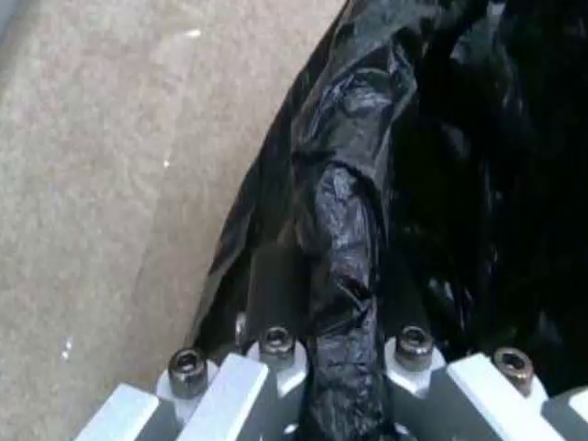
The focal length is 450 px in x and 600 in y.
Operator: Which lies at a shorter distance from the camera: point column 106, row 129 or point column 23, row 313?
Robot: point column 23, row 313
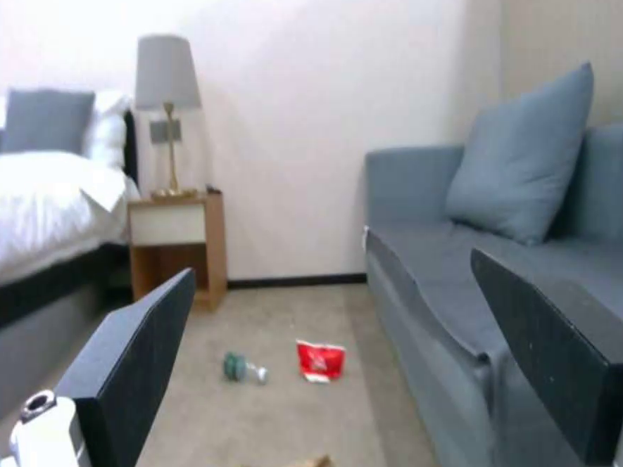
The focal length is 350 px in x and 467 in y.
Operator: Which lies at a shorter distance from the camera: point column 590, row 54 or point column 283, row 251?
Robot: point column 590, row 54
